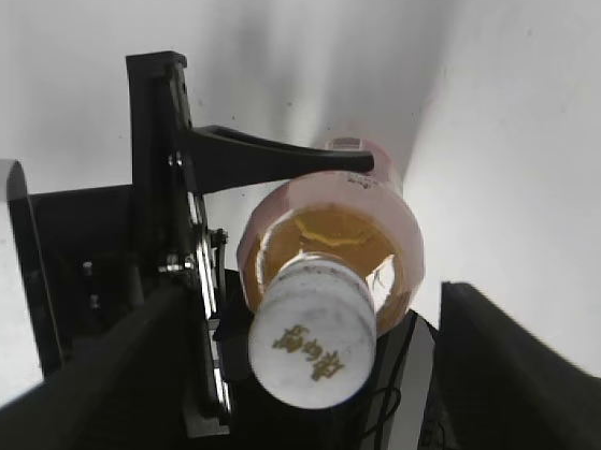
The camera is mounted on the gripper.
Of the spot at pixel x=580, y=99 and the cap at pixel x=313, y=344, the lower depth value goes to the cap at pixel x=313, y=344.
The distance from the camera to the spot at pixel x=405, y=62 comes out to 30.9 centimeters.
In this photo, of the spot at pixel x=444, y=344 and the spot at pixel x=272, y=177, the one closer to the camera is the spot at pixel x=444, y=344.
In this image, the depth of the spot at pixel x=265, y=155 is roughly 20.0 centimeters.
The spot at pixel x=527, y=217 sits 31.9 centimeters from the camera.
